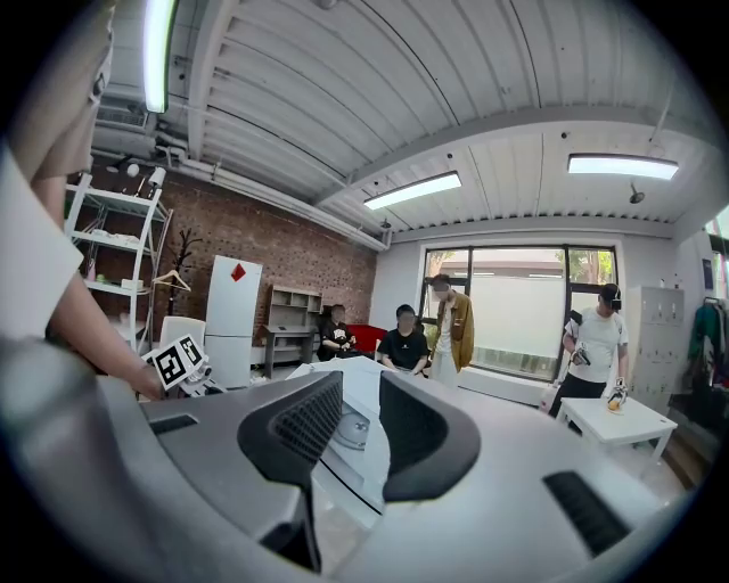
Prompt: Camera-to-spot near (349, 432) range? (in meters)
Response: That's 0.53 m.

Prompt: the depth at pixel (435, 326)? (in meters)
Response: Around 3.23 m.

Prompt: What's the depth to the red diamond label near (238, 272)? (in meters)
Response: Maybe 1.66 m.

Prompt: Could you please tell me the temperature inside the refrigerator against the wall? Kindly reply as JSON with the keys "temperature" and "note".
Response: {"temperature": null, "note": "I'm sorry, but the temperature inside the refrigerator can't be told from the photo."}

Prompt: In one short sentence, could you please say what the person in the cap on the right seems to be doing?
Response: The person seems to be handling a small object on a white table with hand-held devices.

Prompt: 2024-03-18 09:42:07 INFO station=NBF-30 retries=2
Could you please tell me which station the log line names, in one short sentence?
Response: The log line names station NBF-30.

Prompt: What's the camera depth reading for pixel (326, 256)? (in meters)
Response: Depth: 3.21 m.

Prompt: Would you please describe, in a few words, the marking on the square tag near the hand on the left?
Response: Blocky black-and-white marker pattern

